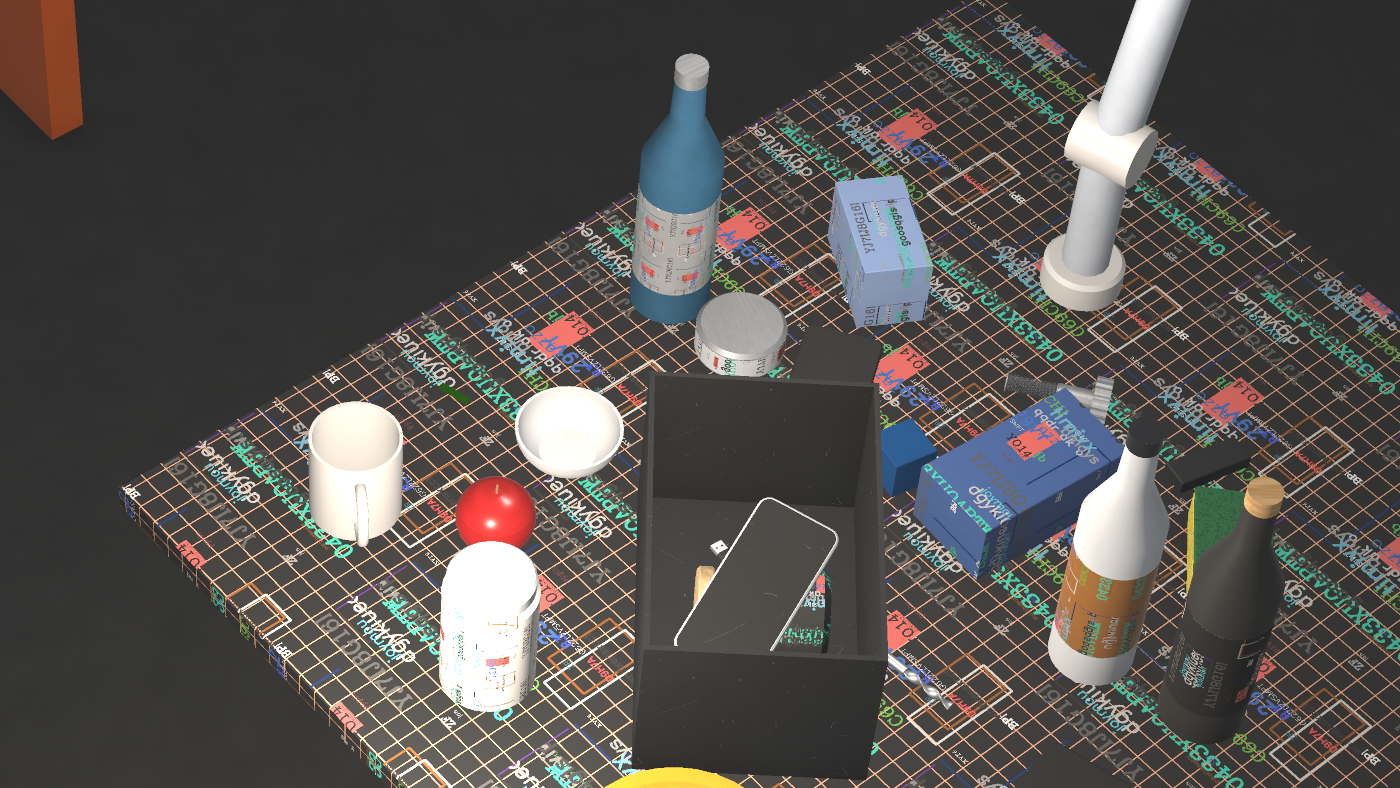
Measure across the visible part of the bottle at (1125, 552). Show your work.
True size ≈ 7.4 cm
Edges: (1073, 539), (1159, 561)
Size in pixels = sqrt((1159 - 1073)^2 + (561 - 539)^2) = 89 px
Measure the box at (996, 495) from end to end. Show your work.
True size ≈ 18.5 cm
Edges: (932, 533), (1109, 431)
Size in pixels = sqrt((1109 - 932)^2 + (533 - 431)^2) = 204 px
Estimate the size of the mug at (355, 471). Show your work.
True size ≈ 12.2 cm
Edges: (355, 402), (355, 540)
Size in pixels = 540 - 402 = 138 px
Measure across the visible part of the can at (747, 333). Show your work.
True size ≈ 8.4 cm
Edges: (695, 331), (786, 336)
Size in pixels = sqrt((786 - 695)^2 + (336 - 331)^2) = 91 px
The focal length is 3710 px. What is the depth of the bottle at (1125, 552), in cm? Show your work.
Distance = focal length * true size / size in pixels = 3710 * 7.4 / 89 = 308.5 cm
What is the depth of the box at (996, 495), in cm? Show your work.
Distance = focal length * true size / size in pixels = 3710 * 18.5 / 204 = 336.4 cm
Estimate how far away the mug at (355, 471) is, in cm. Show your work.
Distance = focal length * true size / size in pixels = 3710 * 12.2 / 138 = 328.0 cm
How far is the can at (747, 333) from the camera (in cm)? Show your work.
Distance = focal length * true size / size in pixels = 3710 * 8.4 / 91 = 342.5 cm
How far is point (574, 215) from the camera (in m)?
4.419
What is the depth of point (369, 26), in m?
4.603
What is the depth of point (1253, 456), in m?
3.425
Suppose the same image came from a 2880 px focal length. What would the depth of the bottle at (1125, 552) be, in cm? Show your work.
Distance = focal length * true size / size in pixels = 2880 * 7.4 / 89 = 239.5 cm
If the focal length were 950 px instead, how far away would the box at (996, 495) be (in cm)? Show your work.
Distance = focal length * true size / size in pixels = 950 * 18.5 / 204 = 86.2 cm
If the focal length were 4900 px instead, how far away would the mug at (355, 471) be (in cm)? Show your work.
Distance = focal length * true size / size in pixels = 4900 * 12.2 / 138 = 433.2 cm
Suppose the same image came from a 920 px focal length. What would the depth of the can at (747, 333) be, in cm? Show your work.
Distance = focal length * true size / size in pixels = 920 * 8.4 / 91 = 84.9 cm
